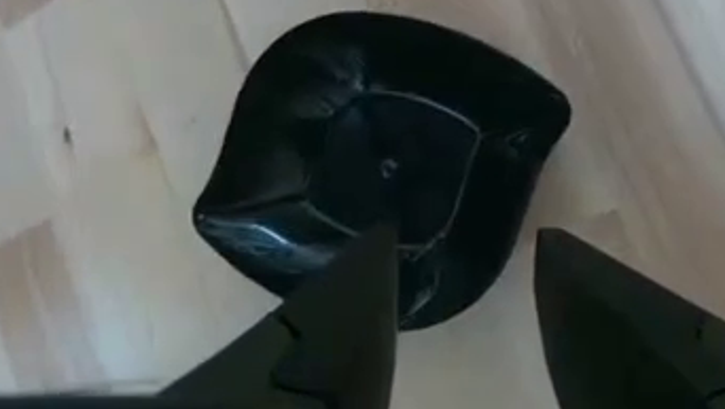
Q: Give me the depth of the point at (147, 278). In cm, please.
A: 23.7 cm.
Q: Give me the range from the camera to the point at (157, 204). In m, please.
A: 0.233 m.
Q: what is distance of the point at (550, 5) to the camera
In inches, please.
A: 7.3 in.
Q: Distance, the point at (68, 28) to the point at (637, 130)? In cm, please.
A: 19.1 cm.
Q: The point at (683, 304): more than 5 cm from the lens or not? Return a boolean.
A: True
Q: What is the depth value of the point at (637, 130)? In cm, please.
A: 18.0 cm.
